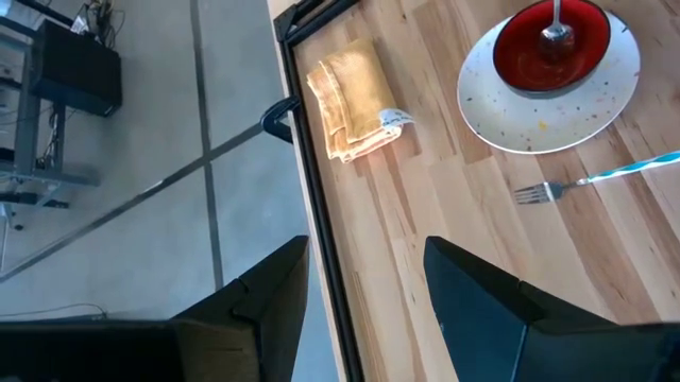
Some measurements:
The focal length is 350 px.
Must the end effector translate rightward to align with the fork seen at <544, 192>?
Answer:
Yes.
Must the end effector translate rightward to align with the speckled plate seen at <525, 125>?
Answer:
Yes.
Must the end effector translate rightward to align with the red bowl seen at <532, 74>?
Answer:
Yes.
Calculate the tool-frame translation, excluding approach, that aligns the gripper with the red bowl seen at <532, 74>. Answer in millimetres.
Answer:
Aligning the claw with the red bowl seen at <532, 74> in gripper coordinates takes 221 millimetres to the right and 50 millimetres up.
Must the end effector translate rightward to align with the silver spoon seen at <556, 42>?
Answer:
Yes.
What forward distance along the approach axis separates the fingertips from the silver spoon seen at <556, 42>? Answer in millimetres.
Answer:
The fingertips would come level with the silver spoon seen at <556, 42> after a forward move of 348 millimetres.
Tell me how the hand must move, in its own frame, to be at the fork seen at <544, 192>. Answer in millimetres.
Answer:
The hand-frame displacement from the fingertips to the fork seen at <544, 192> is 240 millimetres to the right, 88 millimetres down and 304 millimetres forward.
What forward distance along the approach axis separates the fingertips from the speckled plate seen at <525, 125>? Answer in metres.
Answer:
Ignoring sideways offset, the speckled plate seen at <525, 125> is ahead of the fingertips along the tool axis by 0.358 metres.
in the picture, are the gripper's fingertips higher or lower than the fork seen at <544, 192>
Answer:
The gripper's fingertips are lower in the picture.
